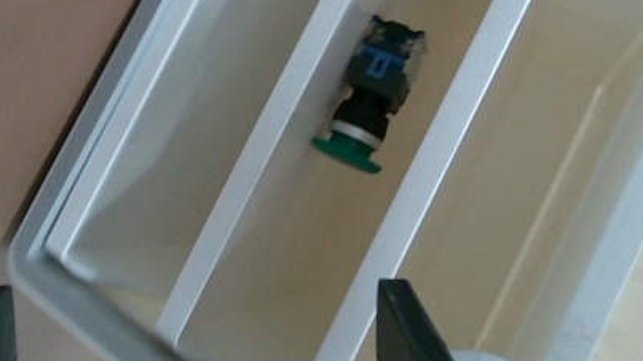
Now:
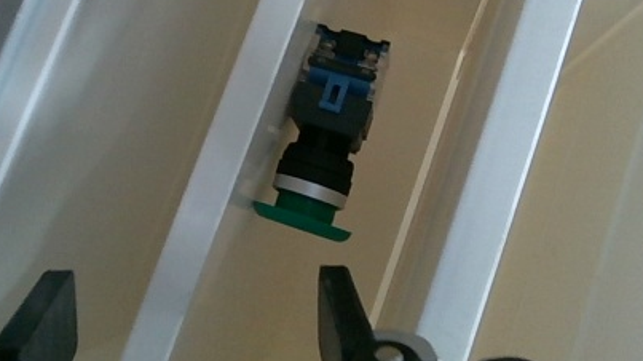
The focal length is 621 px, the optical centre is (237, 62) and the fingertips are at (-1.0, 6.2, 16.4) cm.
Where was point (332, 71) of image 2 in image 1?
[379, 49]
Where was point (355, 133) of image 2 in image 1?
[391, 96]
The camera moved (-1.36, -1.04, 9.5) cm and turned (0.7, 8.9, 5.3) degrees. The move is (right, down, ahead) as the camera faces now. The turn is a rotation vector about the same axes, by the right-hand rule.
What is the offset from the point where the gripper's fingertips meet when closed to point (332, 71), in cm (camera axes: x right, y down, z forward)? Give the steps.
Match in image 1: (379, 49)
Lens distortion: small
Without the rotation = (379, 49) rotated by (-0.7, -8.9, -5.3) degrees = (279, 48)
Parallax in x = 279 - 332 = -53 px
Pixels from centre = 279 - 237 = 42 px
Depth = (focal length * move right - pixels from centre * move ahead) / parallax = (621 * (-1.36) - 42 * 9.5) / (-53) = (-844.56 - 399) / (-53) = -1243.56 / (-53) = 23.5 cm
Right of the camera = (x - centre x) * depth / focal length = (332 - 237) * 23.5 / 621 = 3.6 cm
Down from the camera = (y - centre y) * depth / focal length = (71 - 62) * 23.5 / 621 = 0.3 cm
From the fingertips = (right, down, depth) - fingertips = (3.6, 0.3, 23.5) - (-1.0, 6.2, 16.4) = (4.6, -5.9, 7.1) cm
Between the fingers? no
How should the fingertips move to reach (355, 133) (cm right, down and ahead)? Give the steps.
Match in image 1: (391, 96)
Lens distortion: small
Without the rotation = (391, 96) rotated by (-0.7, -8.9, -5.3) degrees = (295, 93)
Parallax in x = 295 - 355 = -60 px
Pixels from centre = 295 - 237 = 58 px
Depth = (focal length * move right - pixels from centre * move ahead) / parallax = (621 * (-1.36) - 58 * 9.5) / (-60) = (-844.56 - 551) / (-60) = -1395.56 / (-60) = 23.3 cm
Right of the camera = (x - centre x) * depth / focal length = (355 - 237) * 23.3 / 621 = 4.4 cm
Down from the camera = (y - centre y) * depth / focal length = (133 - 62) * 23.3 / 621 = 2.7 cm
From the fingertips = (right, down, depth) - fingertips = (4.4, 2.7, 23.3) - (-1.0, 6.2, 16.4) = (5.4, -3.5, 6.9) cm
Between the fingers? no
